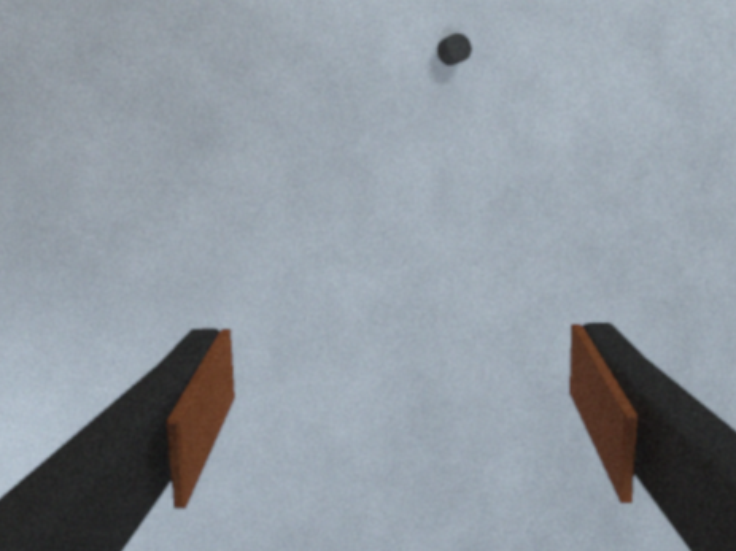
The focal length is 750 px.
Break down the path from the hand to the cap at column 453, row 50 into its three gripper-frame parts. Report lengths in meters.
right: 0.037 m, up: 0.061 m, forward: 0.360 m

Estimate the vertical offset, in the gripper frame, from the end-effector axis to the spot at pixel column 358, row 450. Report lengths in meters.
down: 0.187 m

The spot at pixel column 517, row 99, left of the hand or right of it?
right

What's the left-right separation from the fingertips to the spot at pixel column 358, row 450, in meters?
left: 0.026 m

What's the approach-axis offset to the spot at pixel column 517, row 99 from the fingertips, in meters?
0.392 m

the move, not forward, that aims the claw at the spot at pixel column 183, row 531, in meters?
left: 0.122 m, down: 0.205 m

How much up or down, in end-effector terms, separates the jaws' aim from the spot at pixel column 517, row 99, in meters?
up: 0.024 m

